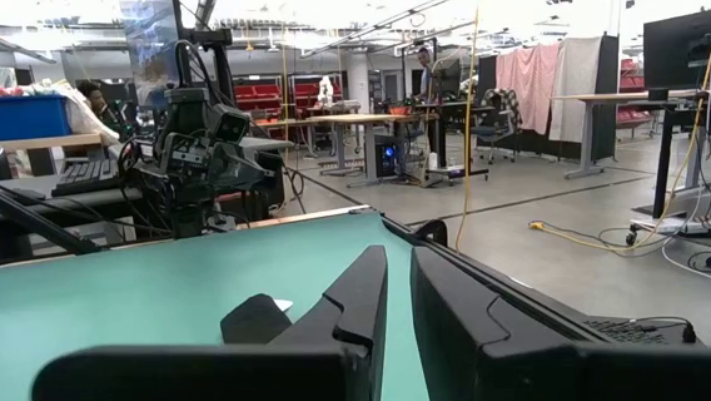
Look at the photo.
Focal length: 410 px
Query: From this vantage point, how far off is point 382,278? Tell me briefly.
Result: 8 cm, roughly.
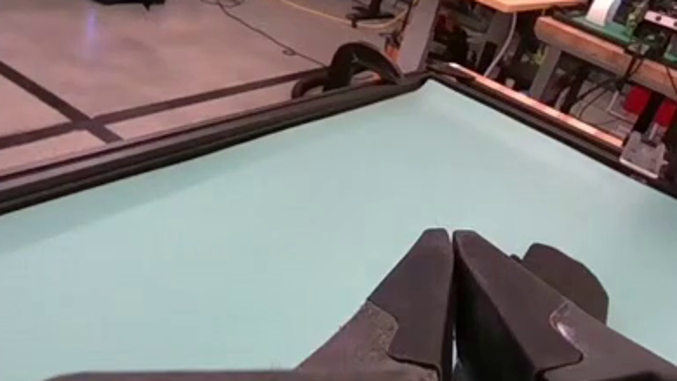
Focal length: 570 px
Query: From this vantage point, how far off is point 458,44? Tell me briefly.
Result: 275 cm, roughly.
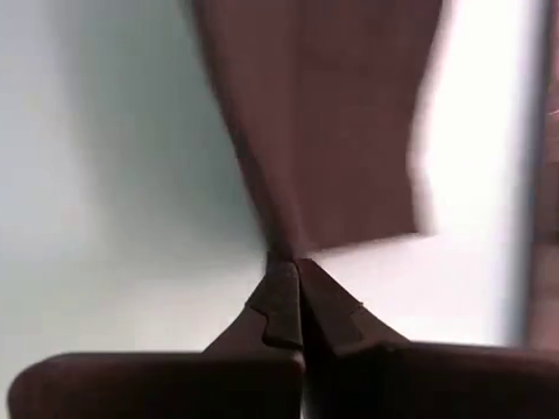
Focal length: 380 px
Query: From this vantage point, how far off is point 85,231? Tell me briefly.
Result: 17 cm, roughly.
